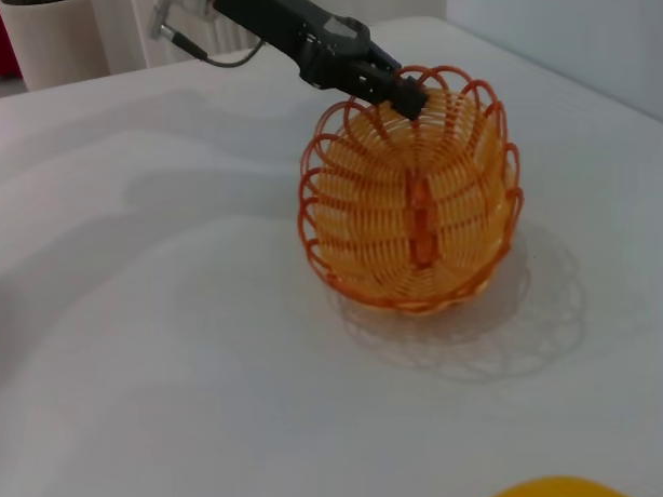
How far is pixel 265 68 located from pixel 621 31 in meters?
0.344

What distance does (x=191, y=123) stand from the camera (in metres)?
0.588

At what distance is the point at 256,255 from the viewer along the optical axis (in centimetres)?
41.1

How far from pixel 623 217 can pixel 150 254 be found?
30.0cm

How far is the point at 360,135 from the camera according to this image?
38.4 centimetres

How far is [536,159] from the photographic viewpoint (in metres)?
0.485

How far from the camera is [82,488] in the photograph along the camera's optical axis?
0.915ft

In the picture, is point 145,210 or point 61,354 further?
point 145,210

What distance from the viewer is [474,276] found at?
0.340 m

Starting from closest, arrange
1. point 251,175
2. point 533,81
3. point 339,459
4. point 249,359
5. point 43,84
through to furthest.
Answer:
1. point 339,459
2. point 249,359
3. point 251,175
4. point 533,81
5. point 43,84

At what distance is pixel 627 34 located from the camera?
533 mm

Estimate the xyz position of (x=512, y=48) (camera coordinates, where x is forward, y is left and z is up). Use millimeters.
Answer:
(683, -188, 208)

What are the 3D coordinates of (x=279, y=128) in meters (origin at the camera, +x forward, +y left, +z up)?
(0.567, 0.045, 0.104)

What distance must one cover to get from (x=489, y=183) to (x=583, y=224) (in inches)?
3.51

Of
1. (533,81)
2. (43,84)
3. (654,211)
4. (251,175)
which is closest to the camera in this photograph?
(654,211)

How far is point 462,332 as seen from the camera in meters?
0.338

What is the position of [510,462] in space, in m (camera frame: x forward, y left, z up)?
(0.272, -0.074, -0.089)

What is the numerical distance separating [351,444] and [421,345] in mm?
70

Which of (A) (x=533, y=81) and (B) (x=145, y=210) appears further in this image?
(A) (x=533, y=81)

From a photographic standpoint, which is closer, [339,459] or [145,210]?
[339,459]

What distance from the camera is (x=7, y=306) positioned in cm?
38.8

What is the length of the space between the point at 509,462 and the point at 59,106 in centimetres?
55.2

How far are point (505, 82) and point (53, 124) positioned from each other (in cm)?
42.0
